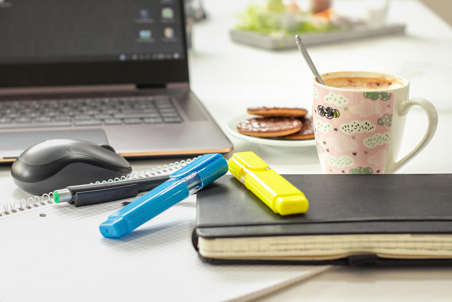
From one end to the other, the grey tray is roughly 13.2 inches.
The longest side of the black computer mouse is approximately 3.9 inches.
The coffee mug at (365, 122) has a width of 3.4 inches.
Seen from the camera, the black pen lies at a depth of 22.7 inches.
